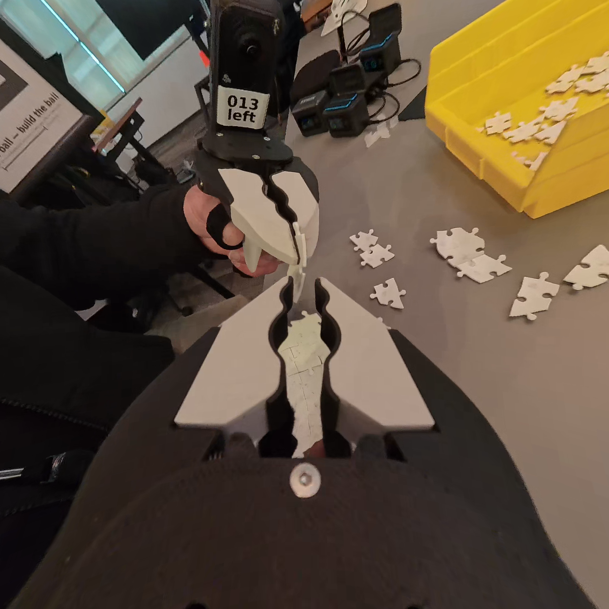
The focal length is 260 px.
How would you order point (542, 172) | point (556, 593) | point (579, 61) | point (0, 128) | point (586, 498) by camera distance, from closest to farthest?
point (556, 593)
point (586, 498)
point (542, 172)
point (579, 61)
point (0, 128)

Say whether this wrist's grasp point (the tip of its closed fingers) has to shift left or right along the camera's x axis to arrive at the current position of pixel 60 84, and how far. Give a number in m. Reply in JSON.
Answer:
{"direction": "left", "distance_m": 0.434}

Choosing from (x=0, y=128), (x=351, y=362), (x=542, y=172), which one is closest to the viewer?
(x=351, y=362)

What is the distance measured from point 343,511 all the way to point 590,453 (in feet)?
0.692

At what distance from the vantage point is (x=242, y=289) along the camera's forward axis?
60.29 inches

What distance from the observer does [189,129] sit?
3993mm

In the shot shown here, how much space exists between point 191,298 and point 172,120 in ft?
13.159

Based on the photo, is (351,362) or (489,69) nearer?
(351,362)

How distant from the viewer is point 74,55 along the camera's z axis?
12.146 ft

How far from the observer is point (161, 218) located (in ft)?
0.942

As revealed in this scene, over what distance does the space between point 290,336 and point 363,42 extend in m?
0.875

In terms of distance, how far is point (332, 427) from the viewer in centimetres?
7.7

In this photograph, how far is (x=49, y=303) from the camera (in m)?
0.261

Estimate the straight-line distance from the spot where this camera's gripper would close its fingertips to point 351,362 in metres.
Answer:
0.080

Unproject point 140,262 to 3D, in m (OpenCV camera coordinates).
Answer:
(-0.198, -0.051, 0.309)

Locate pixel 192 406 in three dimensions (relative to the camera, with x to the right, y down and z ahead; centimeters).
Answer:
(-2.9, 2.7, 6.7)

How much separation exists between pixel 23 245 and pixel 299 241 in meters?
0.323

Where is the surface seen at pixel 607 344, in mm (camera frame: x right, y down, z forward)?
(212, 28, 178)

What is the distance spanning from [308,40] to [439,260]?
1.238 meters

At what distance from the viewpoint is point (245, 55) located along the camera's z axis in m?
0.171

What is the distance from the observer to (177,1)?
2398 millimetres

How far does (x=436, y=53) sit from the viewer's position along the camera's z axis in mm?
287

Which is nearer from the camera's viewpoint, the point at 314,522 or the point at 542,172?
the point at 314,522

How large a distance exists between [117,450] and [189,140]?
4647 mm

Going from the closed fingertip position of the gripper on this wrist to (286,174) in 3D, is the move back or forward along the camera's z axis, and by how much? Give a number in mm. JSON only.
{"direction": "forward", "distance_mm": 45}

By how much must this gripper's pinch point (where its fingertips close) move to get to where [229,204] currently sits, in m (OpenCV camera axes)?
(-0.048, -0.048, 0.008)

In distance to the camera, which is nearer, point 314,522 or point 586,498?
point 314,522
